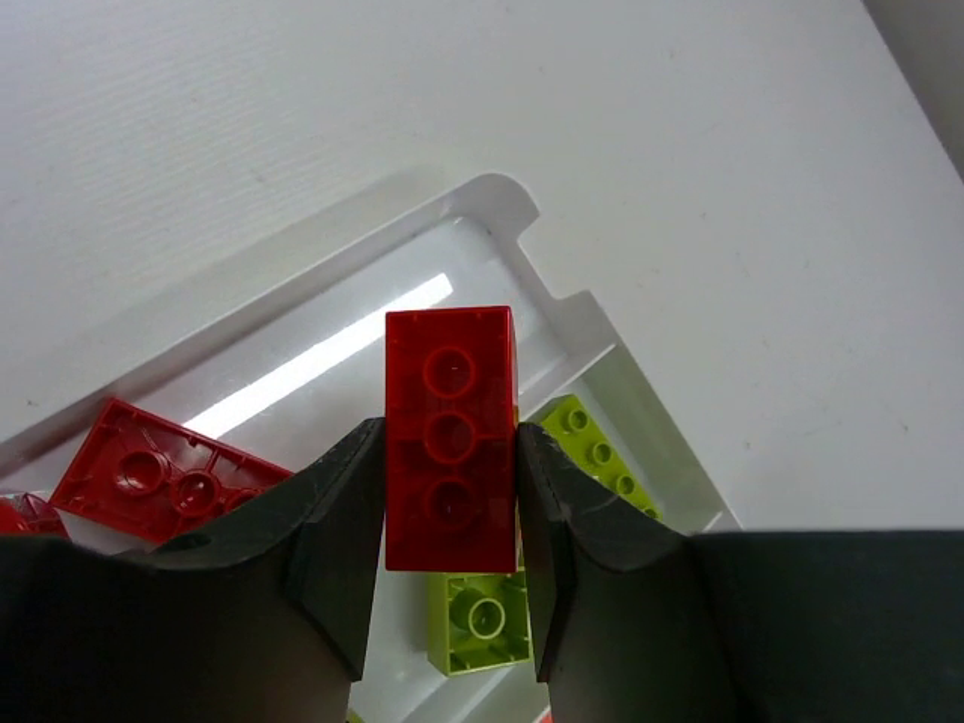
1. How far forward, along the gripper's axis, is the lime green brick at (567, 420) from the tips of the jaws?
It's 4.2 centimetres.
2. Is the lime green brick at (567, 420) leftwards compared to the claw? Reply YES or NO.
NO.
